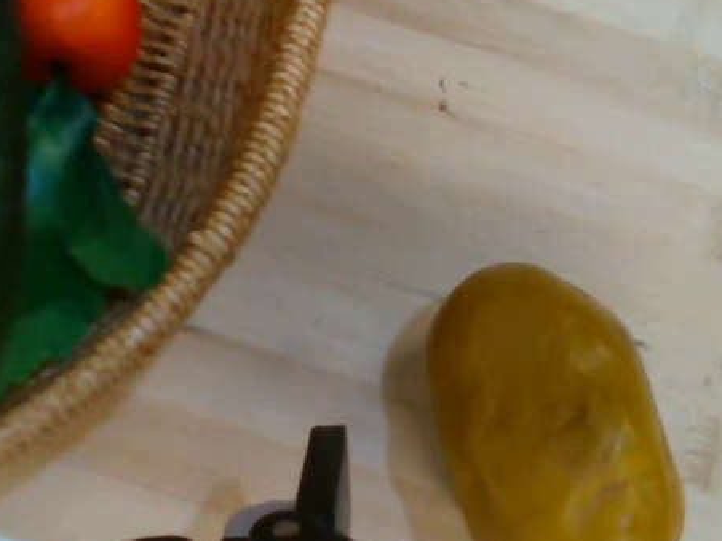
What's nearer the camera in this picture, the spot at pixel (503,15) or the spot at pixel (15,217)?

the spot at pixel (15,217)

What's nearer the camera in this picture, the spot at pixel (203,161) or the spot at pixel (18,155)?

the spot at pixel (18,155)

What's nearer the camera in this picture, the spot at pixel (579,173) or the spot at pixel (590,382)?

the spot at pixel (590,382)

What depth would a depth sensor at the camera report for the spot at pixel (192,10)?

31.0 centimetres

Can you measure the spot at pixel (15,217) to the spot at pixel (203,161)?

8.6 centimetres

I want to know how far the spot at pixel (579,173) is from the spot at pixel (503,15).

6.1 centimetres

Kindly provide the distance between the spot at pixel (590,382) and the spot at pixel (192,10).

17.3 centimetres

